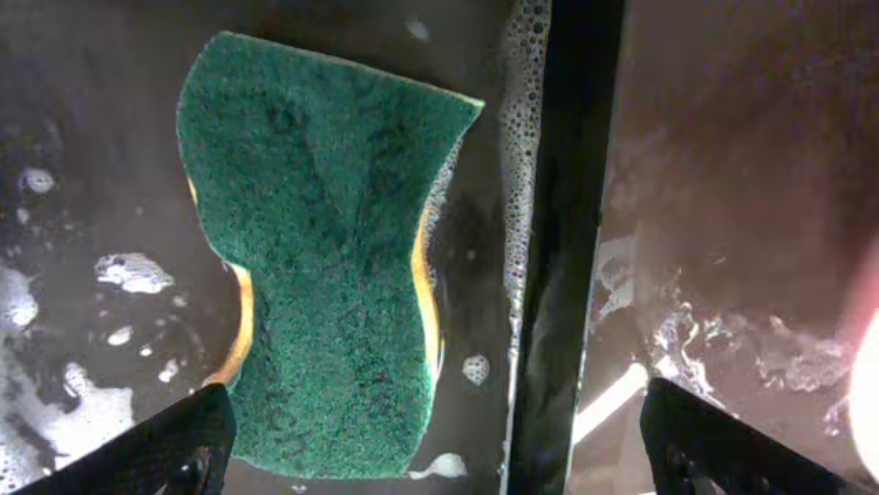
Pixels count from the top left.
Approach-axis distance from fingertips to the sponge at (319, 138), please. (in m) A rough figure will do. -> Roughly 0.04 meters
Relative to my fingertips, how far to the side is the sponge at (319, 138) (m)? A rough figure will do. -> 0.03 meters to the left
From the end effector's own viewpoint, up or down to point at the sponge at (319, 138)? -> Up
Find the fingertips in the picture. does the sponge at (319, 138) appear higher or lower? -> Higher
